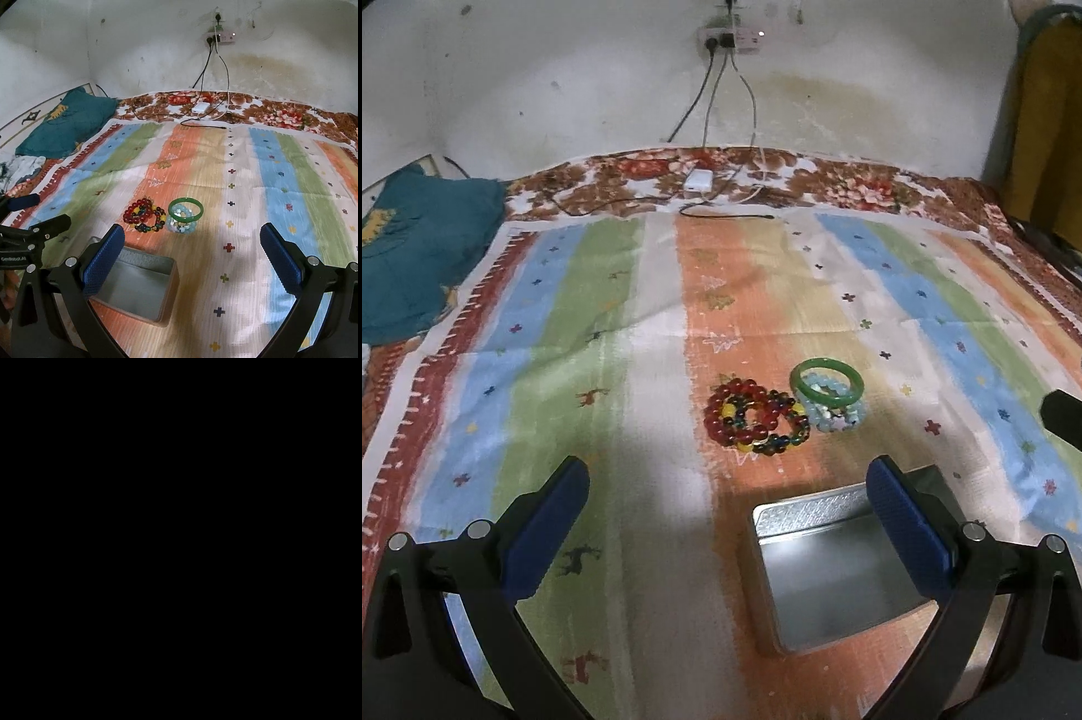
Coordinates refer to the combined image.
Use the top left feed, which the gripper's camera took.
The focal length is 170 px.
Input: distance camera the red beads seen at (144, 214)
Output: Roughly 35.5 cm
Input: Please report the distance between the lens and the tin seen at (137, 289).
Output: Roughly 22.4 cm
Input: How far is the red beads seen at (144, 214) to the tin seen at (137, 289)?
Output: Roughly 16.4 cm
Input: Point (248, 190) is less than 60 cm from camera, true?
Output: Yep
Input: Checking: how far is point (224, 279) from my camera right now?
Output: Roughly 22.4 cm
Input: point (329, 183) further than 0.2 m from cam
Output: Yep
